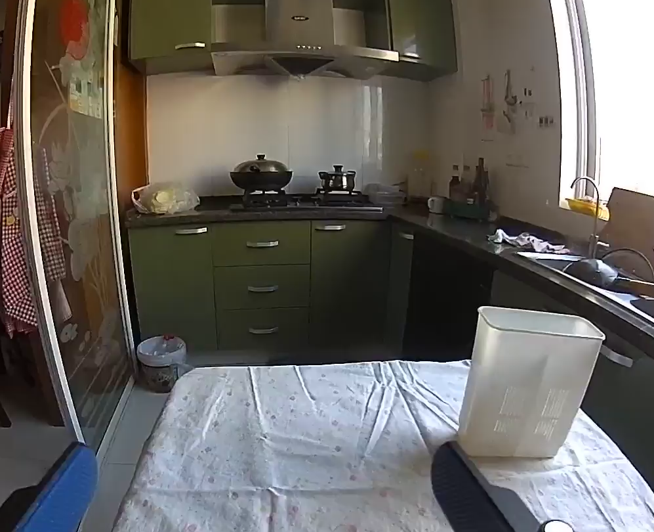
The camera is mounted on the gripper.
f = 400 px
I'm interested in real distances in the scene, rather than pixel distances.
Q1. How much distance lies between the spot at pixel (388, 81) and the spot at pixel (336, 311), point to point? Round it.
A1. approx 5 ft

Q2. Find the real distance, not the image one, between the spot at pixel (339, 307) and the spot at pixel (270, 211). Round it.
A2. Looks like 2 ft.

Q3. Could you tell me how far apart the spot at pixel (433, 43) and the spot at pixel (339, 476) really are? Round it.
A3. Best guess: 8 ft.

Q4. From where this photo was taken, how far away is the spot at pixel (270, 211)? Round it.
A4. Close to 6 ft.

Q5. The spot at pixel (336, 311) is how far from the camera? Round it.
A5. Its depth is about 7 ft.

Q6. I need to know which of the spot at pixel (433, 43) and the spot at pixel (411, 445) is farther from the camera.
A6. The spot at pixel (433, 43), it's more distant.

Q7. What's the camera depth reading for the spot at pixel (388, 81)? Round it.
A7. 8 ft from the camera.

